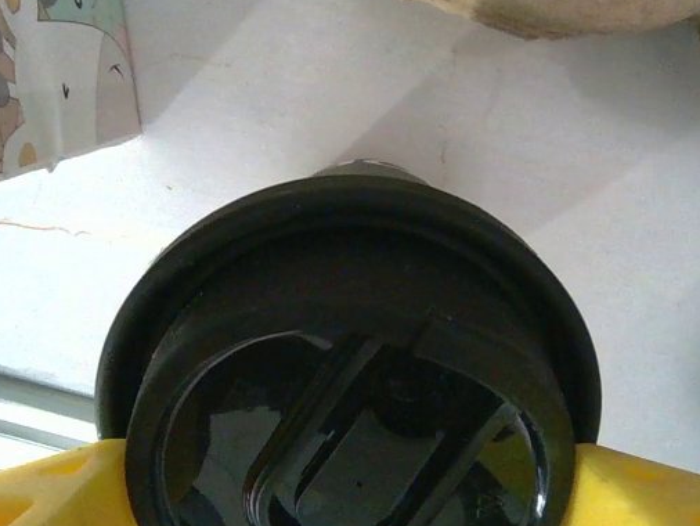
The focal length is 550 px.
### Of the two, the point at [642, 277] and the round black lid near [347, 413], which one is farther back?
The point at [642, 277]

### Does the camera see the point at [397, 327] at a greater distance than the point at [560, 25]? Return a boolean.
False

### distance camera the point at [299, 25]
7.0 inches

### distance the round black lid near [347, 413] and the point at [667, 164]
6.3 inches

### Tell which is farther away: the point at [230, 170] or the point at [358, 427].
The point at [230, 170]

